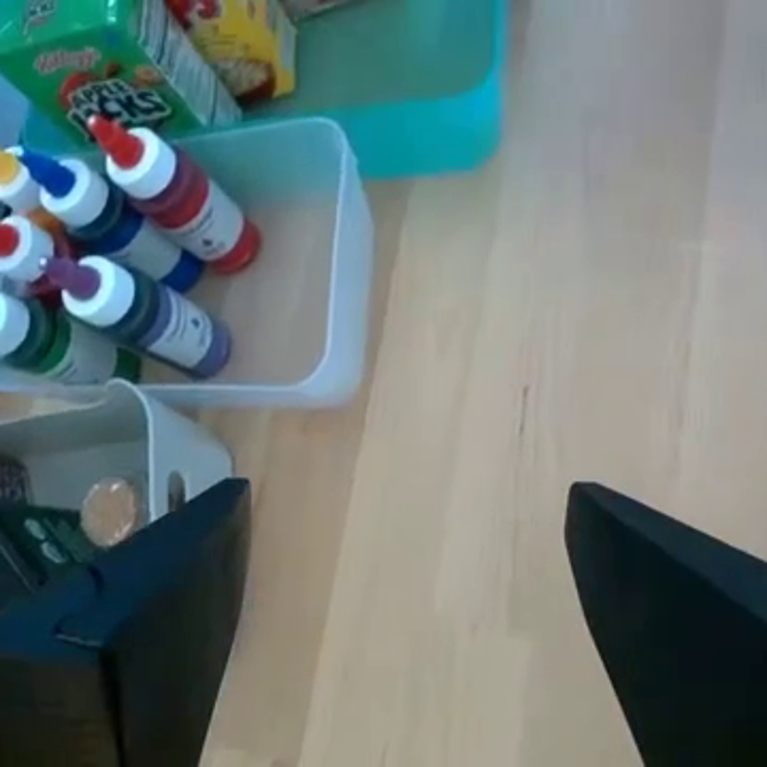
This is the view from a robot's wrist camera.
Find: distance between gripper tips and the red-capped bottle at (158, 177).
around 24.0 cm
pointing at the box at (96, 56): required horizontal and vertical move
12.1 cm to the left; 9.1 cm up
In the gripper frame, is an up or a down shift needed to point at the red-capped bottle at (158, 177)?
up
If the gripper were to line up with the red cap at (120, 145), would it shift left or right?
left
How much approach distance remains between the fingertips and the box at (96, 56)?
around 24.2 cm
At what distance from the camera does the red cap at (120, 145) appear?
around 28.8 cm
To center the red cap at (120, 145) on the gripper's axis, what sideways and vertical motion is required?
10.4 cm to the left; 5.3 cm up
